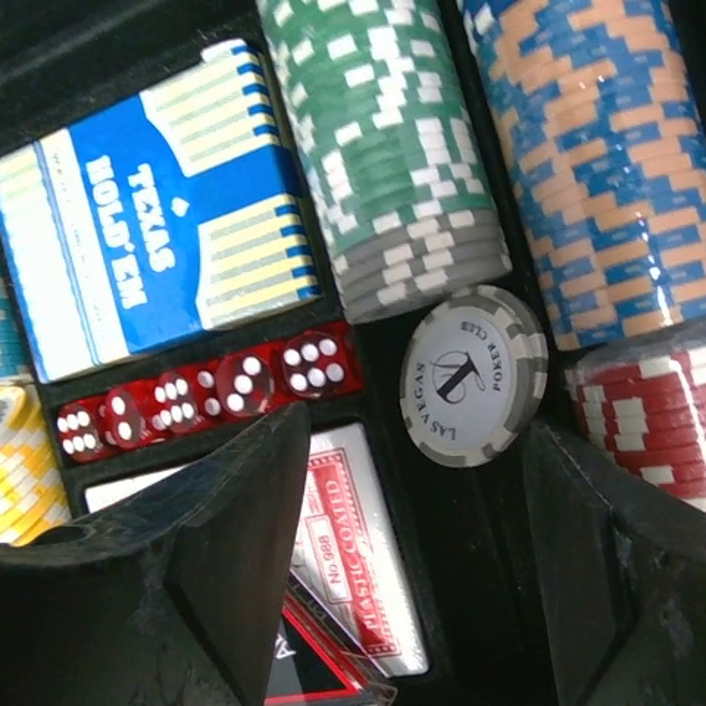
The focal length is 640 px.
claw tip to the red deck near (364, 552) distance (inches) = 1.4
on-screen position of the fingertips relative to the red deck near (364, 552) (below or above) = above
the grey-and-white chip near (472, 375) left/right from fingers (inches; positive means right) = +0.5
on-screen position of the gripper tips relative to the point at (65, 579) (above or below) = above
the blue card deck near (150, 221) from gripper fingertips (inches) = 3.4
